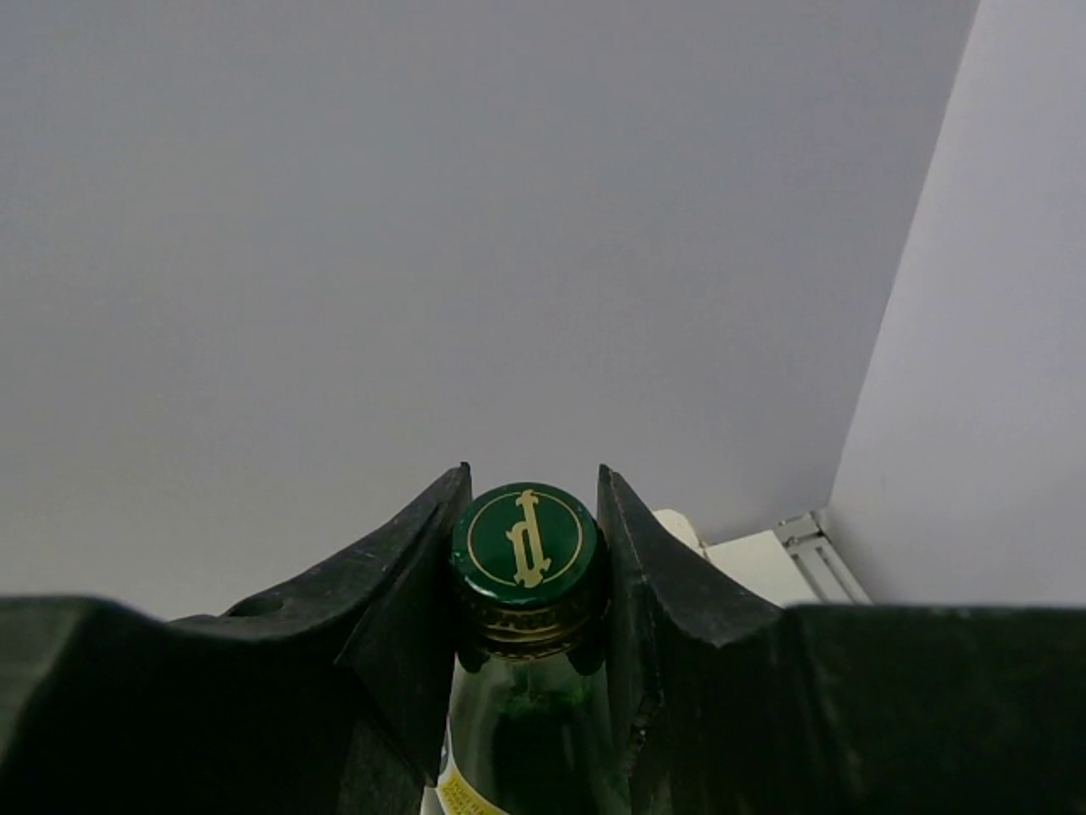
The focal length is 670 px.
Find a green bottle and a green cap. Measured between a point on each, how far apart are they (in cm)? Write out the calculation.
Green bottle: pixel (530, 725), depth ~ 12.5 cm
Green cap: pixel (526, 547), depth ~ 11.3 cm
Offset across the image ~ 3.7 cm
Depth offset = 12.5 - 11.3 = 1.2 cm
Total distance = sqrt(offset across the image**2 + depth offset**2) = sqrt(3.7**2 + 1.2**2) = 3.9 cm
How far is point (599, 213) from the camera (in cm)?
45.0
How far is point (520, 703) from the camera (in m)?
0.12
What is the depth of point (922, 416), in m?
0.57
